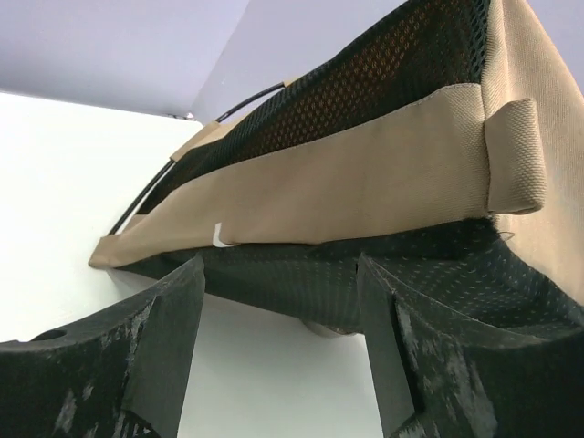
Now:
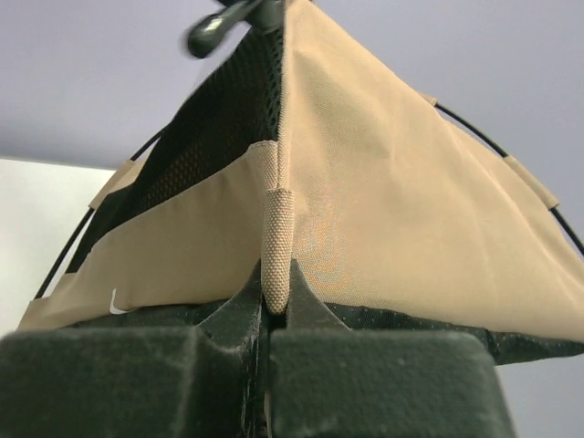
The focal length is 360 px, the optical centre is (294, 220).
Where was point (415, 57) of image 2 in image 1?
out of view
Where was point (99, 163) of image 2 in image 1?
[141, 105]
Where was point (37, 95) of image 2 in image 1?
[80, 26]
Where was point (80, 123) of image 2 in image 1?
[123, 60]
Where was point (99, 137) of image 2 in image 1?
[141, 76]
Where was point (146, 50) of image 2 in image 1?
out of view
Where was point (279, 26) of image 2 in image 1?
out of view
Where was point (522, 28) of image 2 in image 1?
out of view
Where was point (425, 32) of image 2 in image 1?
out of view
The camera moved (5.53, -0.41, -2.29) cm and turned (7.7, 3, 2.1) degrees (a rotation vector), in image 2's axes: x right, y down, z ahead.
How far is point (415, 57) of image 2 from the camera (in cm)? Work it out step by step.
Match in image 1: out of view, so can't triangulate
Depth ≈ 59.1 cm
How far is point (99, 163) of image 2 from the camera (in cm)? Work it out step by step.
Match in image 1: (141, 105)
Lens distortion: small
With the camera's turn undone = (141, 105) rotated by (-7.7, -3, -2.1) degrees = (120, 160)
Parallax in x = 120 - 99 = 21 px
Pixels from centre = 120 - 294 = -174 px
Depth = (focal length × move right - pixels from centre × move ahead) / parallax = (360 × 5.53 - (-174) × (-2.29)) / 21 = (1990.8 - 398.46) / 21 = 1592.34 / 21 = 75.8 cm
